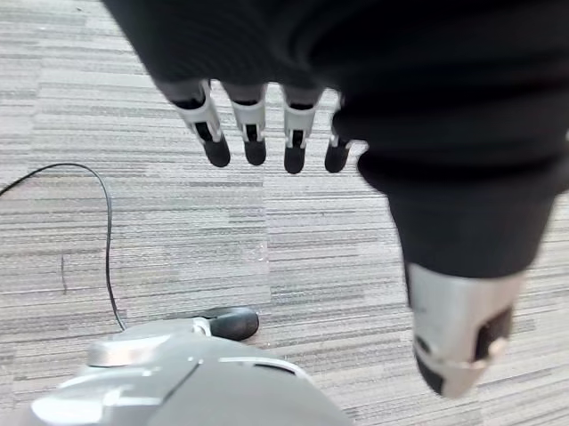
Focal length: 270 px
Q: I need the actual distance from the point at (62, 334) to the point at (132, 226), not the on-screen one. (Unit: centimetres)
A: 21 centimetres
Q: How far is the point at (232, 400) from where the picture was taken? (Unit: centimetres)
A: 10 centimetres
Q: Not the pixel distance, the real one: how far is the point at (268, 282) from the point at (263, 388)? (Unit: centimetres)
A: 43 centimetres
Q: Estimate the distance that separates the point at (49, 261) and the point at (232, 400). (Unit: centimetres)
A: 56 centimetres
